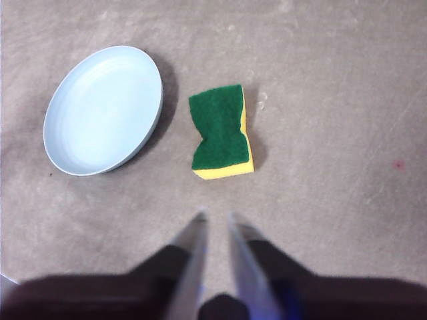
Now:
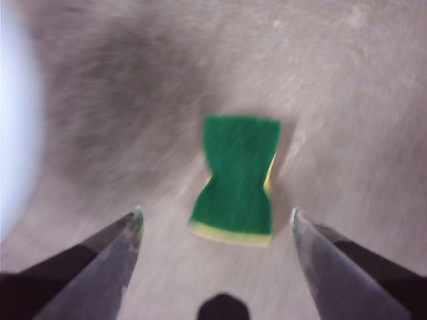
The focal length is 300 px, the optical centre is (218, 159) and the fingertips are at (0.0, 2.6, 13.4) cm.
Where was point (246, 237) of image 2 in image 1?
[235, 167]
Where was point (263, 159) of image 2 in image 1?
[235, 111]
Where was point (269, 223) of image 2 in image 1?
[247, 151]
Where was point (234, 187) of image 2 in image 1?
[218, 137]
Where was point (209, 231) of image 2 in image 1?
[207, 170]
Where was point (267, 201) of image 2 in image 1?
[242, 138]
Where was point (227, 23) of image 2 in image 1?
[196, 39]
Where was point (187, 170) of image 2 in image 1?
[188, 143]
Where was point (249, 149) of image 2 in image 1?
[223, 107]
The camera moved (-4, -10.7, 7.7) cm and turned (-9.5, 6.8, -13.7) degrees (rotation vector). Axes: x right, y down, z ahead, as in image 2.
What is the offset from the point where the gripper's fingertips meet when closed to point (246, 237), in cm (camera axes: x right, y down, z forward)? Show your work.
Same point in image 1: (235, 167)
Lens distortion: small
With the camera's turn undone = (235, 167) rotated by (9.5, -6.8, 13.7) degrees = (203, 117)
Parallax in y = 117 − 237 = -120 px
Pixels from centre = 117 − 159 = -42 px
Depth = (focal length × move down − pixels from centre × move ahead) ÷ parallax = (300 × (-10.7) − (-42) × 7.7) ÷ (-120) = (-3210 − (-323.4)) ÷ (-120) = -2886.6 ÷ (-120) = 24.1 cm
Right of the camera = (x − centre x) × depth ÷ focal length = (246 − 218) × 24.1 ÷ 300 = 2.2 cm
Down from the camera = (y − centre y) × depth ÷ focal length = (237 − 159) × 24.1 ÷ 300 = 6.3 cm
Offset = (right, down, depth) − fingertips = (2.2, 6.3, 24.1) − (0.0, 2.6, 13.4) = (2.2, 3.7, 10.7) cm
If I closed now, would that point be between the fingertips? no
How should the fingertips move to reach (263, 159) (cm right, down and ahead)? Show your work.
Same point in image 1: (235, 111)
Lens distortion: small
With the camera's turn undone = (235, 111) rotated by (9.5, -6.8, 13.7) degrees = (217, 60)
Parallax in y = 60 − 159 = -99 px
Pixels from centre = 60 − 159 = -99 px
Depth = (focal length × move down − pixels from centre × move ahead) ÷ parallax = (300 × (-10.7) − (-99) × 7.7) ÷ (-99) = (-3210 − (-762.3)) ÷ (-99) = -2447.7 ÷ (-99) = 24.7 cm
Right of the camera = (x − centre x) × depth ÷ focal length = (263 − 218) × 24.7 ÷ 300 = 3.7 cm
Down from the camera = (y − centre y) × depth ÷ focal length = (159 − 159) × 24.7 ÷ 300 = 0.0 cm
Offset = (right, down, depth) − fingertips = (3.7, 0.0, 24.7) − (0.0, 2.6, 13.4) = (3.7, -2.6, 11.3) cm
If I closed now, would that point be between the fingertips? no
